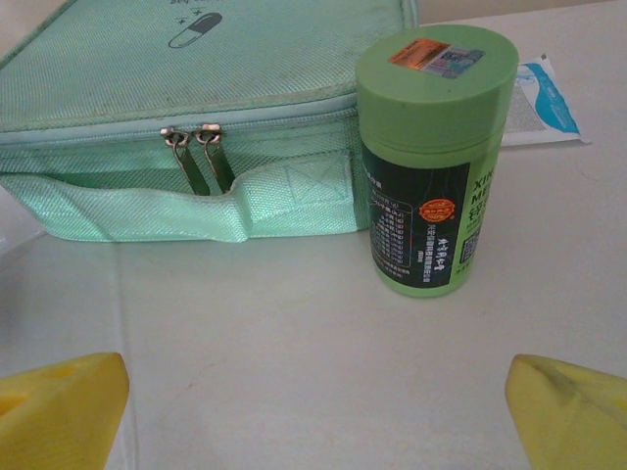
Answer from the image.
The green-lidded bottle measures 0.05 metres across.
In the real world, the longest dimension of the green-lidded bottle is about 0.11 metres.
Between the mint-green zip case at [187, 109] and the small blue-and-white packet at [544, 98], the distance is 0.24 metres.
